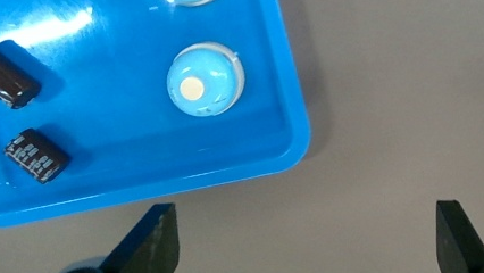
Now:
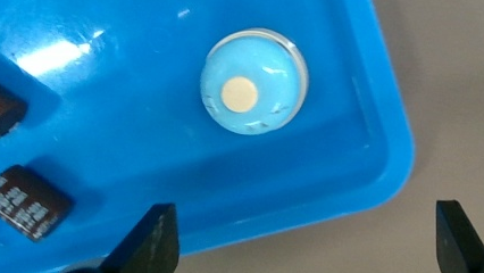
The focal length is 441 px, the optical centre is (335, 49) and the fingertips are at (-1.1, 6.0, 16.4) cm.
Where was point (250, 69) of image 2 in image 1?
[200, 72]
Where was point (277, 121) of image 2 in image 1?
[218, 108]
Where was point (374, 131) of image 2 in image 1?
[286, 120]
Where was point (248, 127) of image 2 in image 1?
[197, 111]
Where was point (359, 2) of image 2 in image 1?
[277, 31]
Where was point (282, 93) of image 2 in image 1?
[222, 89]
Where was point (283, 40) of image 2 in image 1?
[227, 51]
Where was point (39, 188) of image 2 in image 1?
[46, 145]
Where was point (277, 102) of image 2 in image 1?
[219, 95]
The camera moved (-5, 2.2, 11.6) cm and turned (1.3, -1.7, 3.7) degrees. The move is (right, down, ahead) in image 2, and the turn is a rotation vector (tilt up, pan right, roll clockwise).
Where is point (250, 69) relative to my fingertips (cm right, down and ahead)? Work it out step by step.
In image 1: (200, 72)
Lens distortion: small
Corrected for the turn = (200, 72) rotated by (-1.3, 1.7, -3.7) degrees = (216, 90)
Parallax in x = 216 - 250 = -34 px
Pixels from centre = 216 - 335 = -119 px
Depth = (focal length * move right - pixels from centre * move ahead) / parallax = (441 * (-5) - (-119) * 11.6) / (-34) = (-2205 - (-1380.4)) / (-34) = -824.6 / (-34) = 24.3 cm
Right of the camera = (x - centre x) * depth / focal length = (250 - 335) * 24.3 / 441 = -4.7 cm
Down from the camera = (y - centre y) * depth / focal length = (69 - 49) * 24.3 / 441 = 1.1 cm
Offset = (right, down, depth) - fingertips = (-4.7, 1.1, 24.3) - (-1.1, 6.0, 16.4) = (-3.6, -4.9, 7.9) cm
Between the fingers? no
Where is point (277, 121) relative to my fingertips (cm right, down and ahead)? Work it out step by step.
In image 1: (218, 108)
Lens distortion: small
Corrected for the turn = (218, 108) rotated by (-1.3, 1.7, -3.7) degrees = (236, 125)
Parallax in x = 236 - 277 = -41 px
Pixels from centre = 236 - 335 = -99 px
Depth = (focal length * move right - pixels from centre * move ahead) / parallax = (441 * (-5) - (-99) * 11.6) / (-41) = (-2205 - (-1148.4)) / (-41) = -1056.6 / (-41) = 25.8 cm
Right of the camera = (x - centre x) * depth / focal length = (277 - 335) * 25.8 / 441 = -3.4 cm
Down from the camera = (y - centre y) * depth / focal length = (121 - 49) * 25.8 / 441 = 4.2 cm
Offset = (right, down, depth) - fingertips = (-3.4, 4.2, 25.8) - (-1.1, 6.0, 16.4) = (-2.3, -1.8, 9.4) cm
Between the fingers? no
